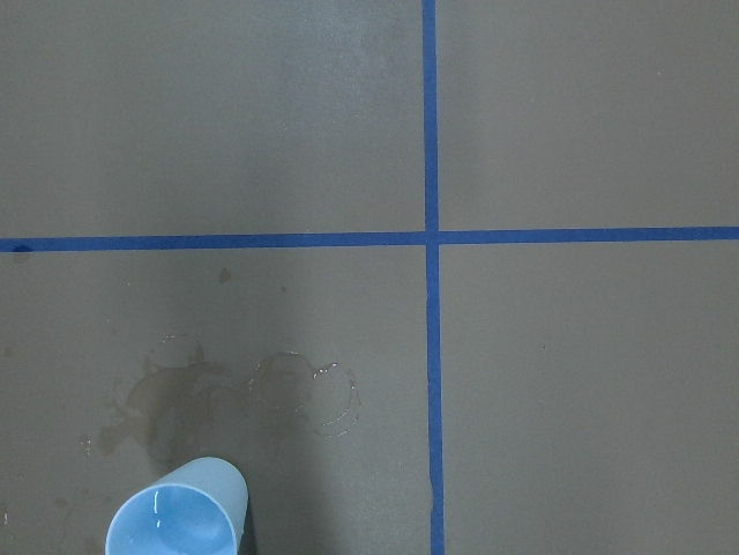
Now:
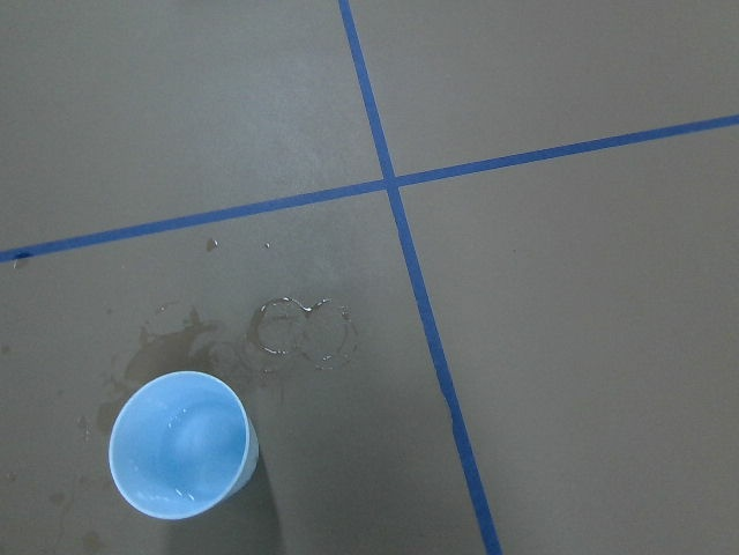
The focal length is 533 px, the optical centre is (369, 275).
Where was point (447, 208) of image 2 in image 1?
[486, 282]
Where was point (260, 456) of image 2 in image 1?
[249, 505]
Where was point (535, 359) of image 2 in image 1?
[529, 463]
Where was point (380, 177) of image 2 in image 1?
[422, 228]
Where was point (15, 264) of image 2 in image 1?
[13, 257]
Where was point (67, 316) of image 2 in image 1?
[70, 327]
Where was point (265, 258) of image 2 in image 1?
[280, 302]
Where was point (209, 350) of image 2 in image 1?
[211, 393]
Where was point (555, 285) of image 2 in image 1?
[574, 392]
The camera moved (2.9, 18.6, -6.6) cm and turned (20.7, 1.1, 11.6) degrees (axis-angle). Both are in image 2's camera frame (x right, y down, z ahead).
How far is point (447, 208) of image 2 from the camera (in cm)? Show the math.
In image 1: (486, 282)
Lens distortion: small
Without the rotation = (486, 282) rotated by (-20.7, -1.1, -11.6) degrees = (502, 457)
Disparity in y = 457 - 208 = 249 px
Pixels from centre = 457 - 275 = 182 px
Depth = (focal length · move down - pixels from centre · move ahead) / disparity = (533 · 18.6 - 182 · (-6.6)) / 249 = (9913.8 - (-1201.2)) / 249 = 11115 / 249 = 44.6 cm
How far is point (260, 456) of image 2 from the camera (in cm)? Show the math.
In image 1: (249, 505)
Lens distortion: small
Without the rotation = (249, 505) rotated by (-20.7, -1.1, -11.6) degrees = (288, 821)
Disparity in y = 821 - 456 = 365 px
Pixels from centre = 821 - 275 = 546 px
Depth = (focal length · move down - pixels from centre · move ahead) / disparity = (533 · 18.6 - 546 · (-6.6)) / 365 = (9913.8 - (-3603.6)) / 365 = 13517.4 / 365 = 37.0 cm
